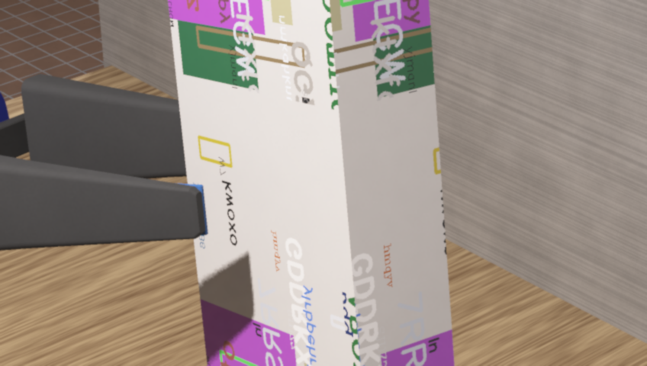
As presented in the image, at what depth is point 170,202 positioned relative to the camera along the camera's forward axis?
53.9 centimetres

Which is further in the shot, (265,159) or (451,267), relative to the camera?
(451,267)

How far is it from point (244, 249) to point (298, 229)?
0.109 ft

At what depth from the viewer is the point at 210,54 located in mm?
559

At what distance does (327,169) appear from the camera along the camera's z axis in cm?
52.2

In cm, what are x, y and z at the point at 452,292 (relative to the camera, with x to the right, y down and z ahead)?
(8.5, 7.2, 119.8)

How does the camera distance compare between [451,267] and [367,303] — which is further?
[451,267]

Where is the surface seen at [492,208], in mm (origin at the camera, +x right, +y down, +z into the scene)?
(112, 17, 1212)

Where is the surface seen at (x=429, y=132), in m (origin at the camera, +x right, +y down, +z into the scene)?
(0.031, -0.015, 0.532)

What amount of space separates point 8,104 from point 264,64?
3.163ft

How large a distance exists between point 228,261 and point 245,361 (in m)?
0.033

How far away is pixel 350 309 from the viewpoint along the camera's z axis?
1.734 ft

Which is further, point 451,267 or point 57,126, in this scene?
point 451,267

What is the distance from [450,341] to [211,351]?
90 millimetres

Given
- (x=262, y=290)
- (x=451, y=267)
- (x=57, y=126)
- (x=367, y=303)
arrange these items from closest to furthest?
(x=367, y=303)
(x=262, y=290)
(x=57, y=126)
(x=451, y=267)

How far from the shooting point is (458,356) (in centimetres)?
113.1

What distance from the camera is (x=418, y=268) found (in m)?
0.538

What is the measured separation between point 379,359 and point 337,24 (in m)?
0.101

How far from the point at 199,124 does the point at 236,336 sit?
69 mm

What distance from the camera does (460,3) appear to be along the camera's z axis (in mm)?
1170

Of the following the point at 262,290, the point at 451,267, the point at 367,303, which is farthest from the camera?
the point at 451,267

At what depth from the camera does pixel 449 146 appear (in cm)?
122.5

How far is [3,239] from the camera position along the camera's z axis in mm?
565
